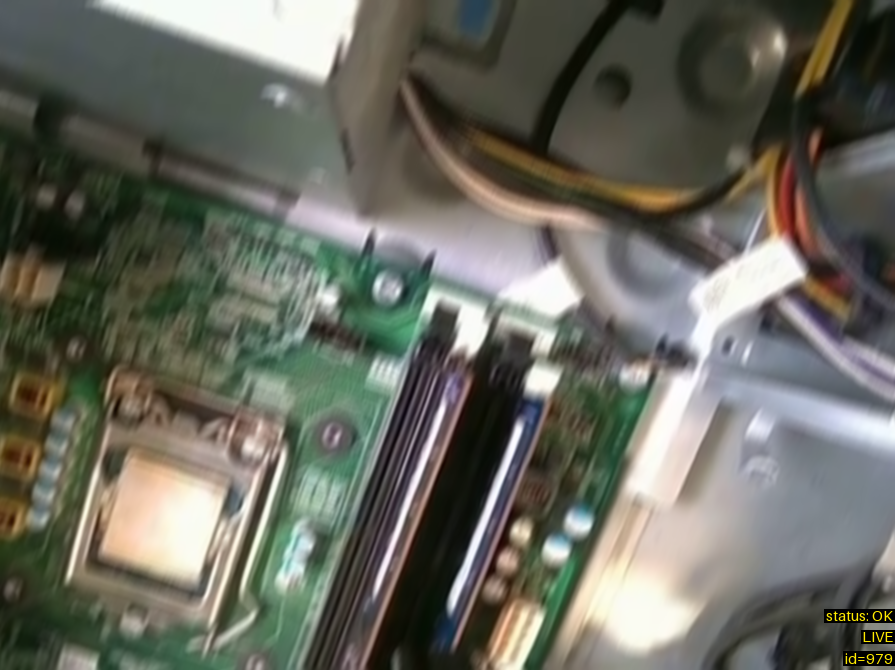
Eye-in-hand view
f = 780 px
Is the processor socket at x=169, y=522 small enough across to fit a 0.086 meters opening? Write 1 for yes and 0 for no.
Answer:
1
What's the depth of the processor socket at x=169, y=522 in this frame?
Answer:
0.219 meters.
